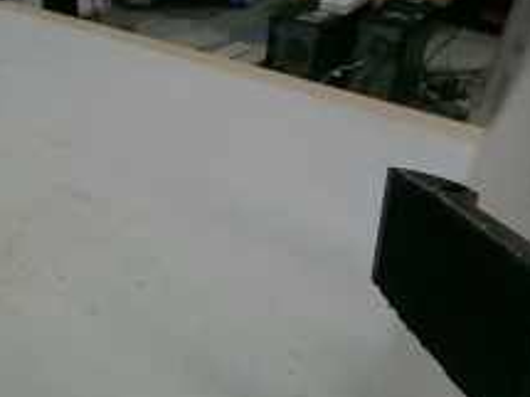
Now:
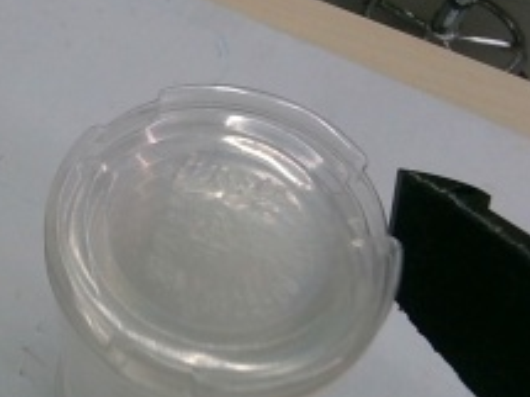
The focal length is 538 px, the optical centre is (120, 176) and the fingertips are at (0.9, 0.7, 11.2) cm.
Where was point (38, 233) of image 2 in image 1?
[279, 264]
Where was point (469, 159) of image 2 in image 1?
out of view
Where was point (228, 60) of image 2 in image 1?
[420, 156]
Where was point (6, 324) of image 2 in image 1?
[266, 331]
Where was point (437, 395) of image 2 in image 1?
out of view
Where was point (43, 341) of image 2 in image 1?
[307, 346]
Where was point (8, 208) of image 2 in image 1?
[247, 245]
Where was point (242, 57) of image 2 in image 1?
[433, 155]
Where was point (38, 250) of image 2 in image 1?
[284, 275]
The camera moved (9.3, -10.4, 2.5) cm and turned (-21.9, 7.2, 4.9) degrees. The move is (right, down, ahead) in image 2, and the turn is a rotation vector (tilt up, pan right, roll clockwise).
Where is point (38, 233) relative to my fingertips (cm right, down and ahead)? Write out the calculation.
Same point in image 1: (279, 264)
Lens distortion: small
Corrected for the turn = (279, 264) rotated by (21.9, -7.2, -4.9) degrees = (207, 45)
Parallax in y = 45 - 233 = -188 px
Pixels from centre = 45 - 176 = -131 px
Depth = (focal length · move down - pixels from centre · move ahead) / parallax = (538 · (-10.4) - (-131) · 2.5) / (-188) = (-5595.2 - (-327.5)) / (-188) = -5267.7 / (-188) = 28.0 cm
Right of the camera = (x - centre x) · depth / focal length = (38 - 120) · 28.0 / 538 = -4.3 cm
Down from the camera = (y - centre y) · depth / focal length = (233 - 176) · 28.0 / 538 = 3.0 cm
From the fingertips = (right, down, depth) - fingertips = (-4.3, 3.0, 28.0) - (0.9, 0.7, 11.2) = (-5.2, 2.3, 16.8) cm
Would the fingertips close on that exact spot? no
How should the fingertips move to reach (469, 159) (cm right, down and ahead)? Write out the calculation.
Same point in image 1: out of view, so can't triangulate
Estimated depth ≈ 30.3 cm
Right of the camera ≈ 19.9 cm
Down from the camera ≈ -1.0 cm
From the fingertips = (right, down, depth) - fingertips = (19.9, -1.0, 30.3) - (0.9, 0.7, 11.2) = (19.0, -1.7, 19.1) cm
Would the fingertips close on that exact spot? no
